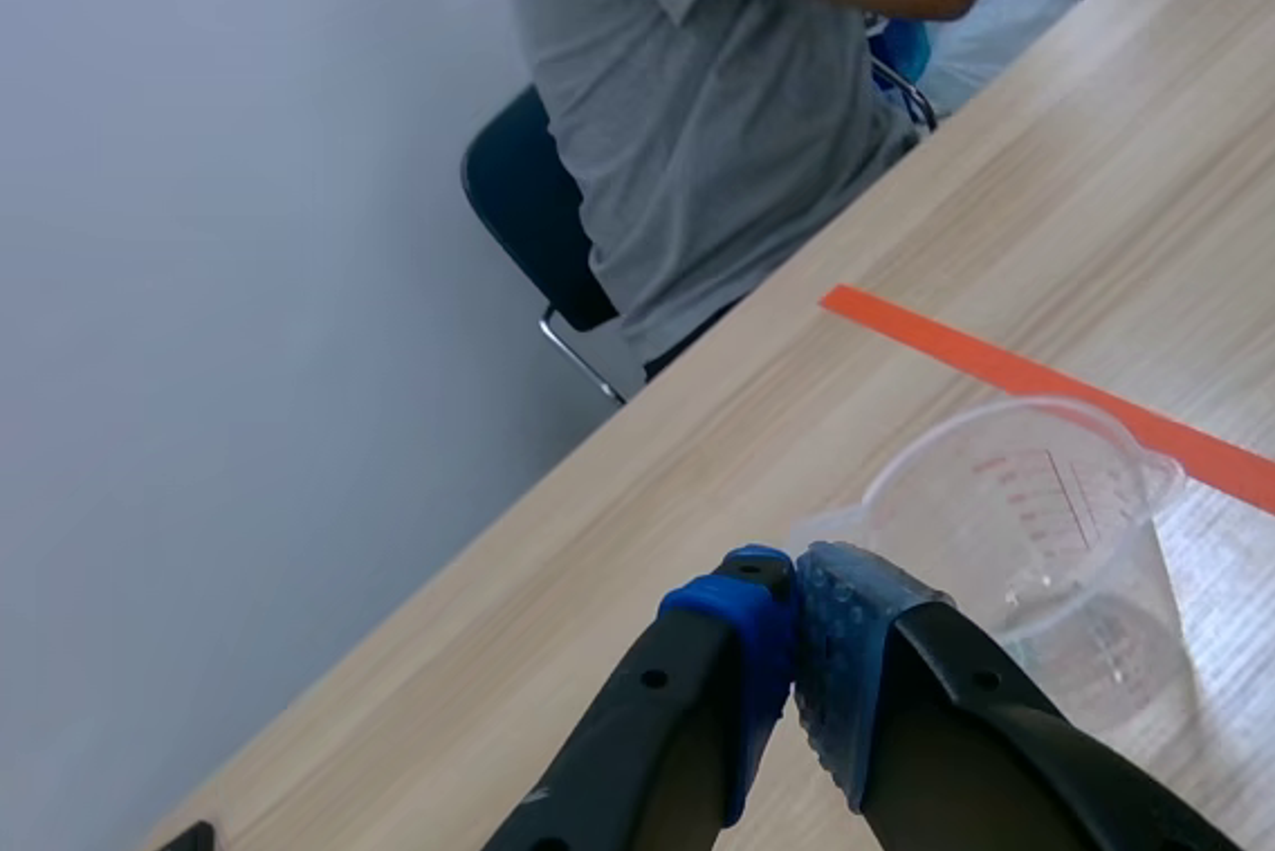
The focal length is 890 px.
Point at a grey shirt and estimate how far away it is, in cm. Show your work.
Position in the image: (721, 120)
Endpoints: (576, 177), (872, 85)
Span in the image = sqrt((872 - 576)^2 + (177 - 85)^2) = 310 px
True span ≈ 29.4 cm
Distance = focal length * true span / span in the image = 890 * 29.4 / 310 = 84.4 cm
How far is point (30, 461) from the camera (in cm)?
61.0
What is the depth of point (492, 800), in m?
0.419
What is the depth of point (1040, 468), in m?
0.291
